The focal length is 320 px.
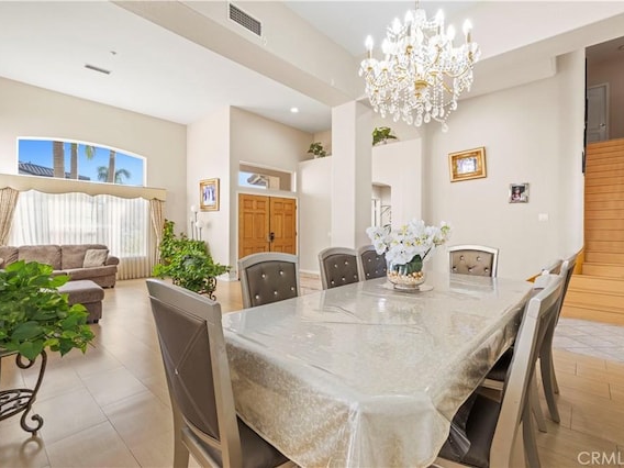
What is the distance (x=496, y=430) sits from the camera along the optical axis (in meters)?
0.92

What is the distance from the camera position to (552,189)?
441 cm

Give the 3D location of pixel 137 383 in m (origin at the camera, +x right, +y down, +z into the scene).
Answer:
(-1.24, 1.07, 2.32)

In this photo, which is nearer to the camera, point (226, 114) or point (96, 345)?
point (96, 345)

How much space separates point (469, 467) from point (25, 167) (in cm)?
761

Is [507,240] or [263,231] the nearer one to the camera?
[507,240]

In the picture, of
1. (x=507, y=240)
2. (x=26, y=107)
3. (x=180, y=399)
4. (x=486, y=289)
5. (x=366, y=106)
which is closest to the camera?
(x=180, y=399)

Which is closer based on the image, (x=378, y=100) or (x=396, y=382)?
(x=396, y=382)

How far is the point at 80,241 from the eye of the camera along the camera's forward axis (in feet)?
21.0

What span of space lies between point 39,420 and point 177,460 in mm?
1195

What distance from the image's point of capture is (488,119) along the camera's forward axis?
5.00 meters

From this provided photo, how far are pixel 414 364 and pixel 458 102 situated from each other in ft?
18.4

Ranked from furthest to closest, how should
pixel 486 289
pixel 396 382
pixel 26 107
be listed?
1. pixel 26 107
2. pixel 486 289
3. pixel 396 382

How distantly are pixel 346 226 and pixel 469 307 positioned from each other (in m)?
2.52

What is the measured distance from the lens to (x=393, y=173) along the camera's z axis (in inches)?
237

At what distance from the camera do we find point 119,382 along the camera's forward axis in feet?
7.68

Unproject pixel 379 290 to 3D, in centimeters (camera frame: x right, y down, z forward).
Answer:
(45, 37, 204)

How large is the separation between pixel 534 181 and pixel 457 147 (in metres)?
1.33

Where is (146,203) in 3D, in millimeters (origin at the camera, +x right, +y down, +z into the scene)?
(-3605, -664, 7131)

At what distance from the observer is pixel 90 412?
6.49 ft

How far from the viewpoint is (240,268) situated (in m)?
1.85

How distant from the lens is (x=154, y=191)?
281 inches

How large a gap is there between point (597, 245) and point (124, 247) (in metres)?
8.68
